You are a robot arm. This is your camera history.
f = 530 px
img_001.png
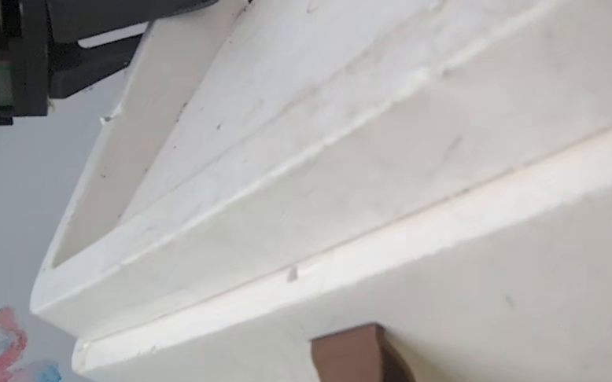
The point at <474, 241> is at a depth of 78 mm.
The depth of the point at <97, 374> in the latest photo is 172 mm.
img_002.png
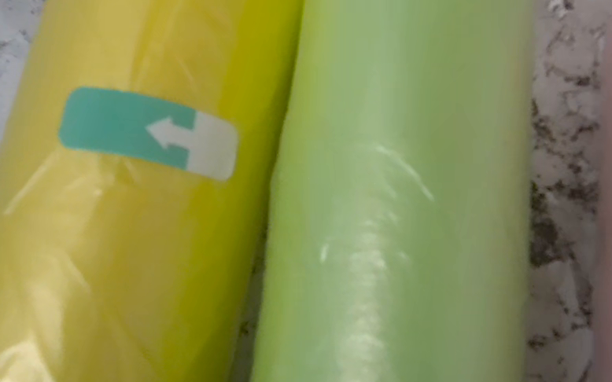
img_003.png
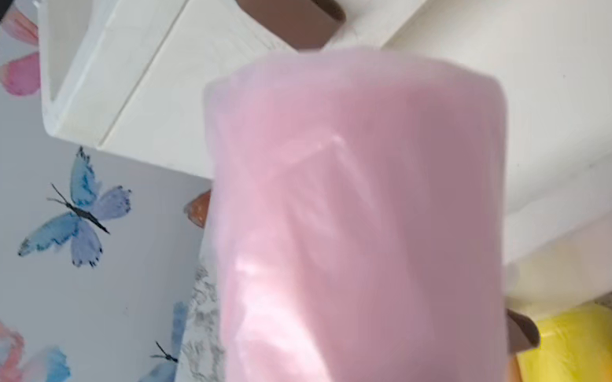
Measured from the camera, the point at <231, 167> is 74 mm away.
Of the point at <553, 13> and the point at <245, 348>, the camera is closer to the point at <245, 348>.
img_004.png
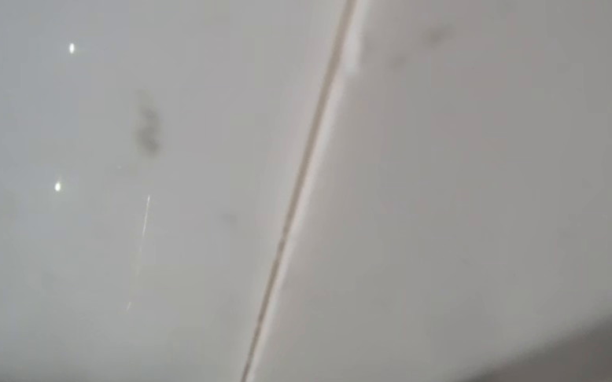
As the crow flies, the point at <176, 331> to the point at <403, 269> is 31 mm.
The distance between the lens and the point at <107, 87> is 44 mm.
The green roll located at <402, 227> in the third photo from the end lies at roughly 81 mm from the camera.
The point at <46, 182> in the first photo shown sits 588 mm from the camera.
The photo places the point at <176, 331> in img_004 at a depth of 71 mm.
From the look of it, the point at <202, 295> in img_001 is 131 mm from the camera.
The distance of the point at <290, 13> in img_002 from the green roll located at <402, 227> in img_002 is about 50 mm.
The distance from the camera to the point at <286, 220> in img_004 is 54 mm.
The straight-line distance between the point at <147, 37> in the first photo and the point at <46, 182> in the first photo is 397 mm.
